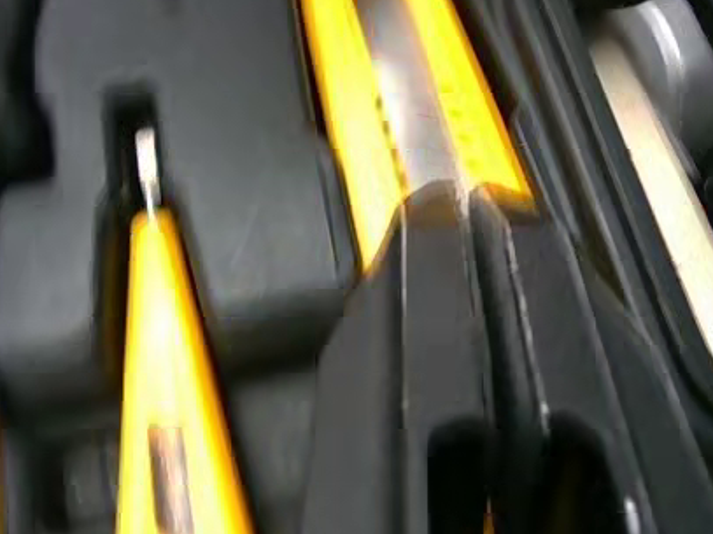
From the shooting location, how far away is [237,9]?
12.0 centimetres

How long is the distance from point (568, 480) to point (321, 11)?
9.2 cm

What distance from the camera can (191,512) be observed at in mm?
89

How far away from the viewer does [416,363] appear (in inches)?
2.42

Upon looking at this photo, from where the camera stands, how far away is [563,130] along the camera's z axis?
0.11 meters

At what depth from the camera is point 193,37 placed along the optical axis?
0.12 meters

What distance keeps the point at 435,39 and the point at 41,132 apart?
6.6 cm

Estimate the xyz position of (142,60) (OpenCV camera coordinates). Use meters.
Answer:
(-0.035, -0.034, 0.116)

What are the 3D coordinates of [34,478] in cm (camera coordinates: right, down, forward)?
(-4.3, 2.8, 9.7)

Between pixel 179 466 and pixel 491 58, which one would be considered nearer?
pixel 179 466

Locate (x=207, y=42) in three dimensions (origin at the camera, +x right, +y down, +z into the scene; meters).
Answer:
(-0.025, -0.038, 0.117)

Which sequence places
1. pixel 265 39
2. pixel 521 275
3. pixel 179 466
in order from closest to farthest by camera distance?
pixel 521 275
pixel 179 466
pixel 265 39

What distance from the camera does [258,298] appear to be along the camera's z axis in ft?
0.32

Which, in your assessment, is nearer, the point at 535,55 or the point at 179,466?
the point at 179,466

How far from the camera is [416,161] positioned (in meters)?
0.11

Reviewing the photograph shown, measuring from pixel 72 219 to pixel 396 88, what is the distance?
2.16 inches

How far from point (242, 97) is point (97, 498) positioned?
0.06m

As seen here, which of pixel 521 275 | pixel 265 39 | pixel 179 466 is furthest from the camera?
pixel 265 39

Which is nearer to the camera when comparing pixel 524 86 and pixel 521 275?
pixel 521 275

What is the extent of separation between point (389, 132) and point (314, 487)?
6.9cm

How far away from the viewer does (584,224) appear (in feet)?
0.35

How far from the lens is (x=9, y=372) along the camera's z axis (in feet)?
0.32
